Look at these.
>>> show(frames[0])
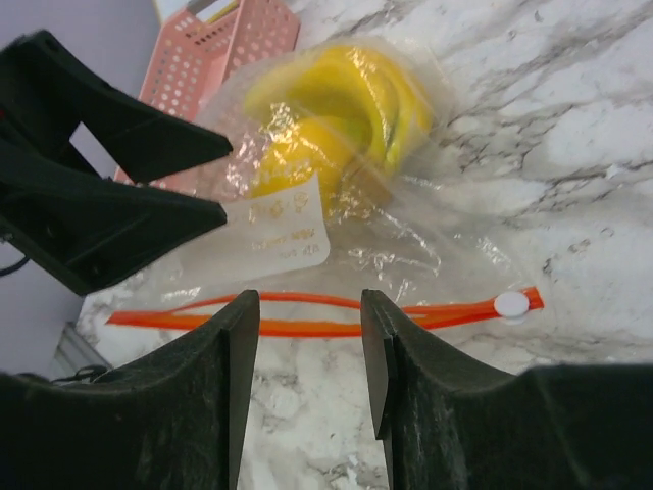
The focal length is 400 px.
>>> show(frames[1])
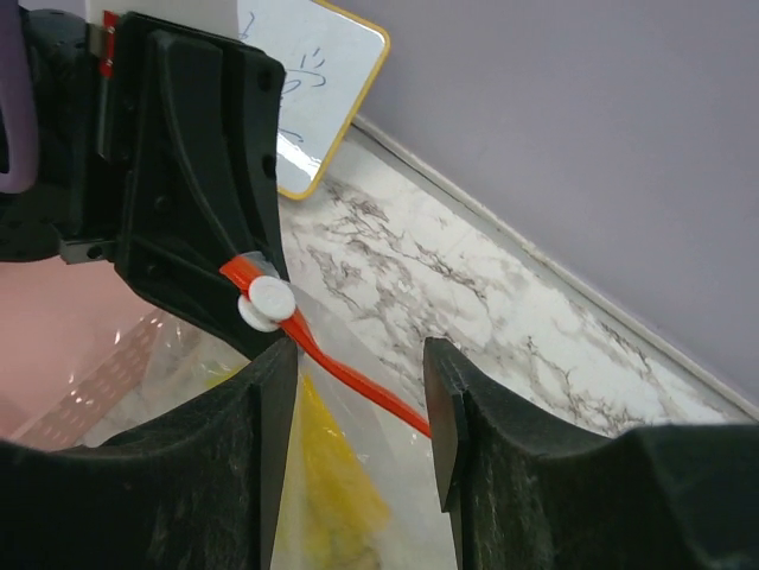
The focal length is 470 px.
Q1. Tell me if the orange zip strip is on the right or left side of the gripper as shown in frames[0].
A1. right

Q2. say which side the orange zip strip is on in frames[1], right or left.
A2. left

